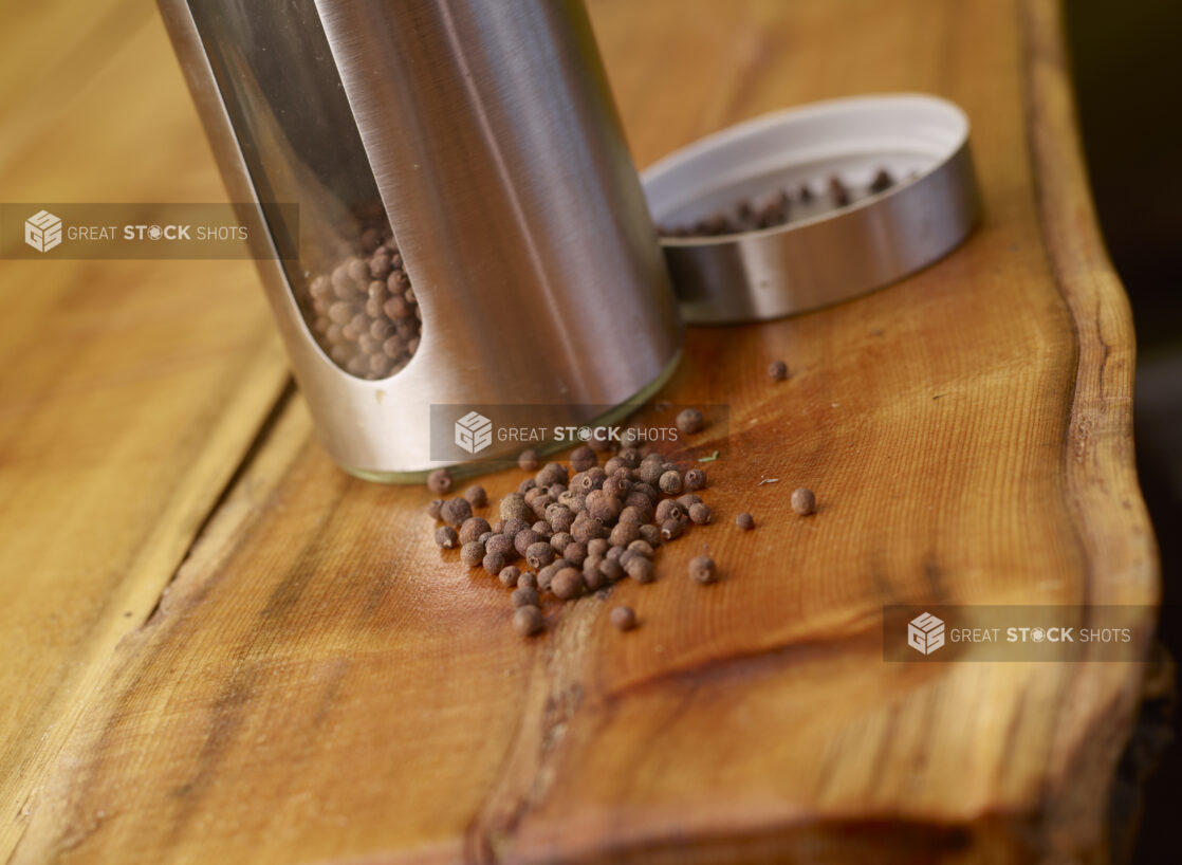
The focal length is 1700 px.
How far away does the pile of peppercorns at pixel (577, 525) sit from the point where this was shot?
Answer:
30.5 cm.
